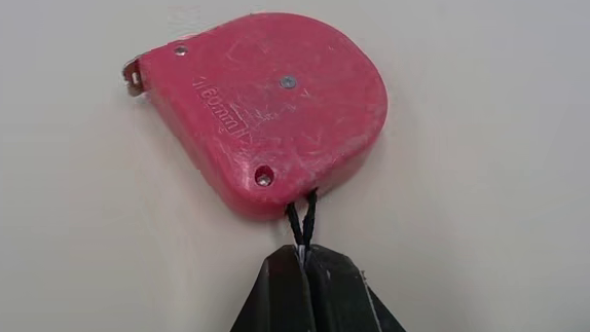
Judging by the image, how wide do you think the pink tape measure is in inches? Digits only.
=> 2.2
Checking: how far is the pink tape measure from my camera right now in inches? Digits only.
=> 3.9
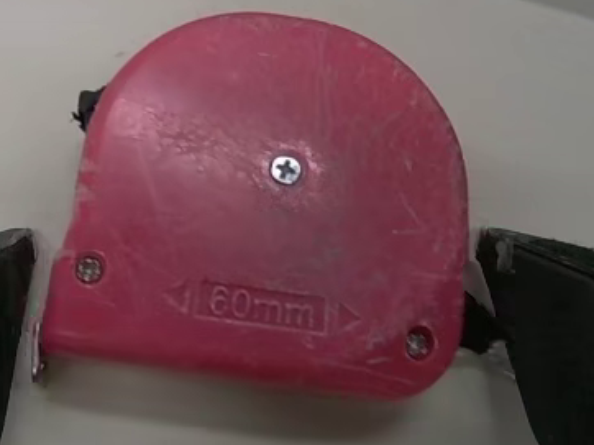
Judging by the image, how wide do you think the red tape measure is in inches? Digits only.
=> 2.1
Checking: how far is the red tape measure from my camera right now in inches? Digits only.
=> 3.3
